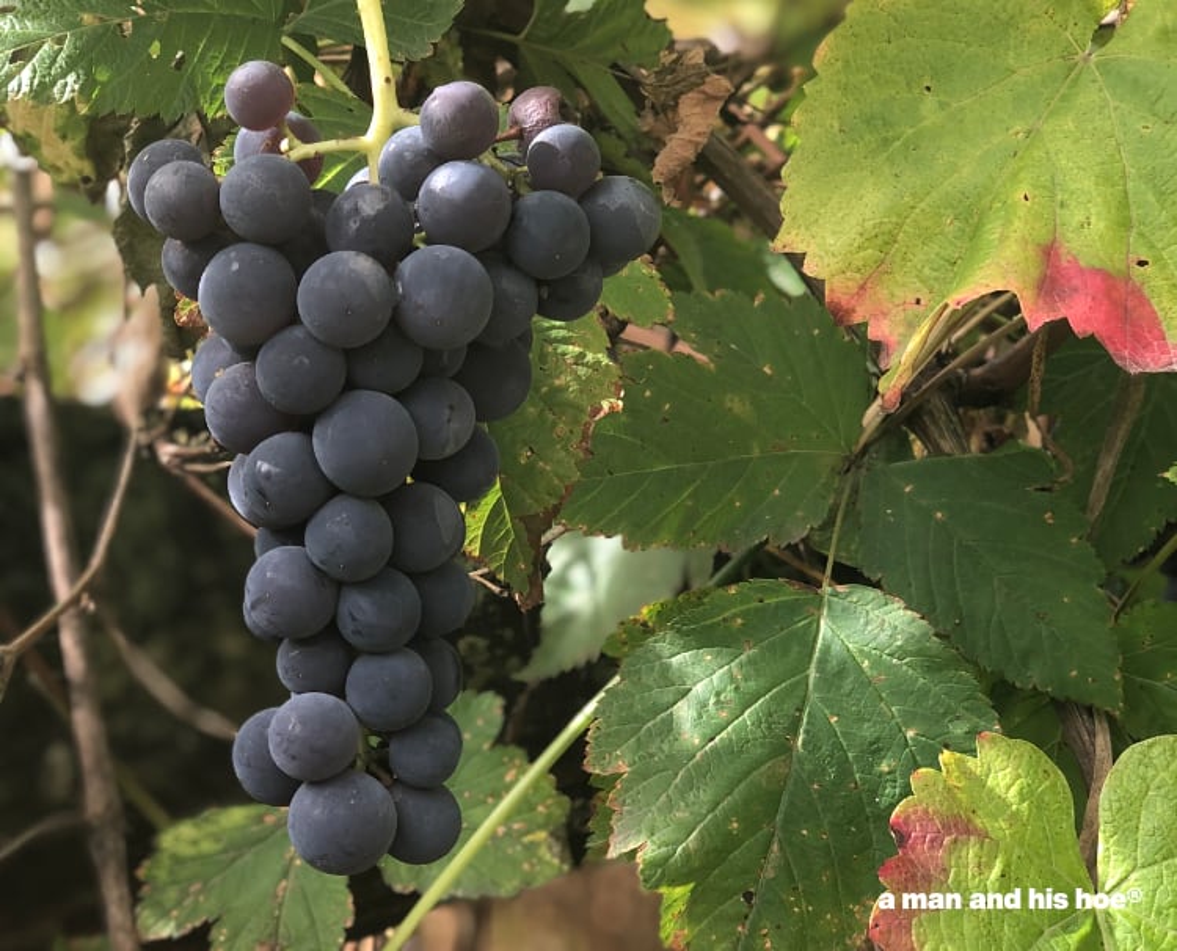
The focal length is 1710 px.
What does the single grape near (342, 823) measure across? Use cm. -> 1.6
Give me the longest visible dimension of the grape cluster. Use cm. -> 12.1
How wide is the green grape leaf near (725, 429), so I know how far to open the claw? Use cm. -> 5.3
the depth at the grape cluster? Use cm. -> 25.5
